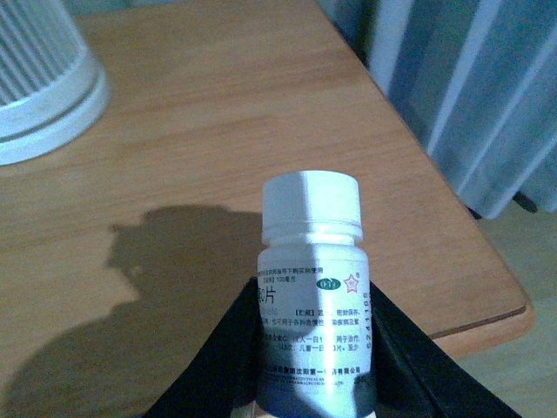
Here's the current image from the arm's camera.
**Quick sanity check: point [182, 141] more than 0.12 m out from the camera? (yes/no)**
Yes.

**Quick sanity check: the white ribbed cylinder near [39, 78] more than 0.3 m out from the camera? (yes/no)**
No.

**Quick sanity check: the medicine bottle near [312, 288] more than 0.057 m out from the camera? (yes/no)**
Yes.

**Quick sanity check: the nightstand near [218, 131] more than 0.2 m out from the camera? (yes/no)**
Yes.

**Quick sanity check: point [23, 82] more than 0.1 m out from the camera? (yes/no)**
Yes.

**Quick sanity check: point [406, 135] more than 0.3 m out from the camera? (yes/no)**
No.

